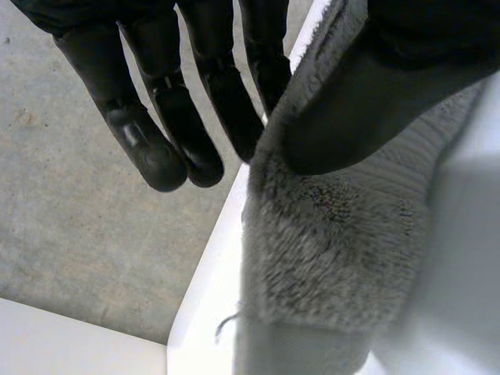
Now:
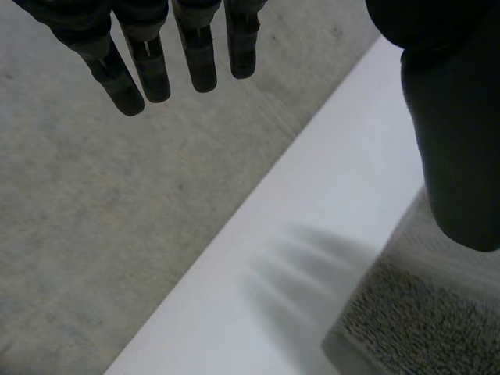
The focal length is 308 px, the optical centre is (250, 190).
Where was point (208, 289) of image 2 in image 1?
[228, 233]
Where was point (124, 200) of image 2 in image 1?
[151, 189]
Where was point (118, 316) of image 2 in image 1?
[172, 274]
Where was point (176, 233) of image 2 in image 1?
[196, 203]
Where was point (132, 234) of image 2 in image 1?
[164, 213]
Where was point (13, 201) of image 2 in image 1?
[76, 211]
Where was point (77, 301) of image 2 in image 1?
[141, 270]
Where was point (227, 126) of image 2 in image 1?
[210, 111]
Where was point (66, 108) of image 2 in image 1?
[89, 134]
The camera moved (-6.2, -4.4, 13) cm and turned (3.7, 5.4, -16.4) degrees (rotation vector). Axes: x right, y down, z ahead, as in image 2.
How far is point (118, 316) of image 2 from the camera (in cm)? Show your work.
Same point in image 1: (172, 274)
Lens distortion: small
With the camera's turn undone = (172, 274) rotated by (-3.7, -5.4, 16.4) degrees = (114, 267)
Parallax in y = 267 − 316 = -49 px
Pixels from centre = 267 − 190 = 77 px
Depth = (focal length × move down − pixels from centre × move ahead) ÷ parallax = (308 × (-4.4) − 77 × 13) ÷ (-49) = (-1355.2 − 1001) ÷ (-49) = -2356.2 ÷ (-49) = 48.1 cm
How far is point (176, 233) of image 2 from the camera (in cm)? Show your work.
Same point in image 1: (196, 203)
Lens distortion: small
With the camera's turn undone = (196, 203) rotated by (-3.7, -5.4, 16.4) degrees = (161, 203)
Parallax in y = 203 − 233 = -30 px
Pixels from centre = 203 − 190 = 13 px
Depth = (focal length × move down − pixels from centre × move ahead) ÷ parallax = (308 × (-4.4) − 13 × 13) ÷ (-30) = (-1355.2 − 169) ÷ (-30) = -1524.2 ÷ (-30) = 50.8 cm
